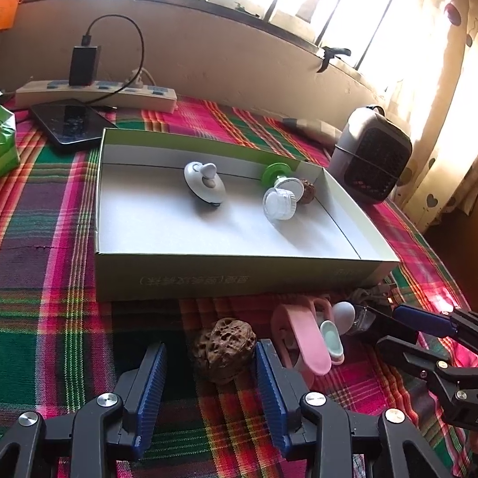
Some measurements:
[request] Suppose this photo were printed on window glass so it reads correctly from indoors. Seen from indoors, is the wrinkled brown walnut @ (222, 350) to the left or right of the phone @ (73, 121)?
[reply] right
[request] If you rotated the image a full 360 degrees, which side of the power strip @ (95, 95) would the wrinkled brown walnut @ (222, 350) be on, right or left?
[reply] right
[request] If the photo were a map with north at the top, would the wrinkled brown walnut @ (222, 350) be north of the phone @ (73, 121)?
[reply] no
